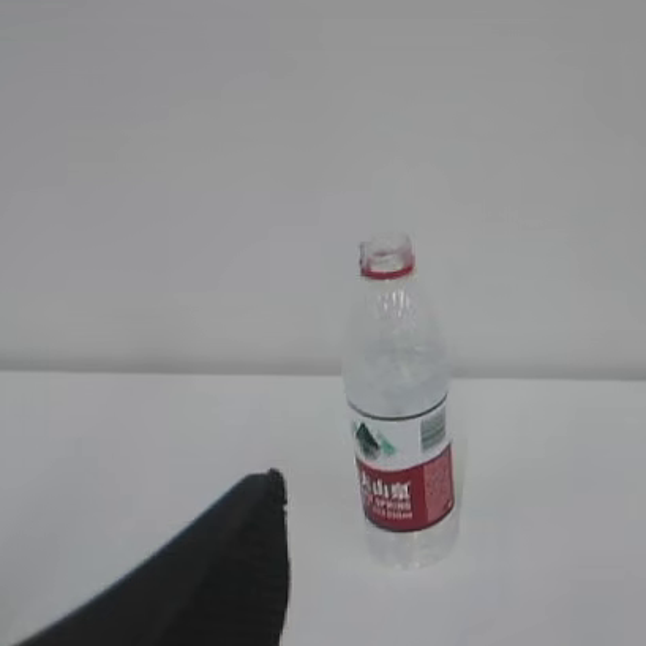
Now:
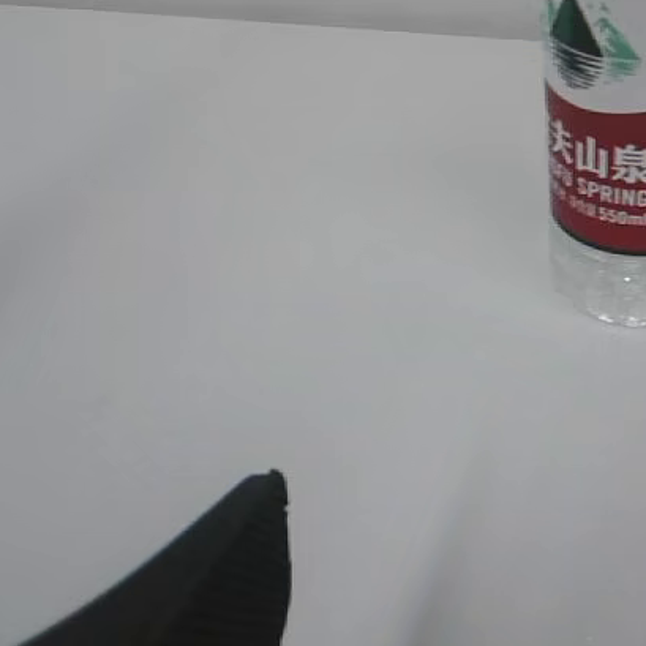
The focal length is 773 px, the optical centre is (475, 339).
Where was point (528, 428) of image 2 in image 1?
[362, 636]
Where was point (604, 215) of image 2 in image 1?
[389, 515]
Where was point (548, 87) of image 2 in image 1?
[357, 458]
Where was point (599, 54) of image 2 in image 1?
[378, 447]
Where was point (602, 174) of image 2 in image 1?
[386, 496]
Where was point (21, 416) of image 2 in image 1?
out of view
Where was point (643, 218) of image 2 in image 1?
[409, 514]
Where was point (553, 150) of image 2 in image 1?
[362, 484]
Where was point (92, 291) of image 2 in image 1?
[76, 594]
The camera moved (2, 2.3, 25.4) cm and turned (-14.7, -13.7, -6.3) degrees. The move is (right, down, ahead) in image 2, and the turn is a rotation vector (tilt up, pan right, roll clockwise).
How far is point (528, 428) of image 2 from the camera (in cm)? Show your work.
Match in image 1: (362, 636)
Lens distortion: small
Without the rotation = (362, 636) rotated by (14.7, 13.7, 6.3) degrees = (530, 419)
Disparity in y = 419 - 428 = -9 px, too small to triangulate
Depth ≈ 25.1 cm
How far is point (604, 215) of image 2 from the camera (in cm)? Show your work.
Match in image 1: (389, 515)
Lens distortion: small
Without the rotation = (389, 515) rotated by (14.7, 13.7, 6.3) degrees = (568, 313)
Disparity in y = 313 - 215 = 98 px
Pixels from centre = 313 - 339 = -26 px
Depth = (focal length × move down - pixels from centre × move ahead) / disparity = (773 × 2.3 - (-26) × 25.4) / 98 = (1777.9 - (-660.4)) / 98 = 2438.3 / 98 = 24.9 cm
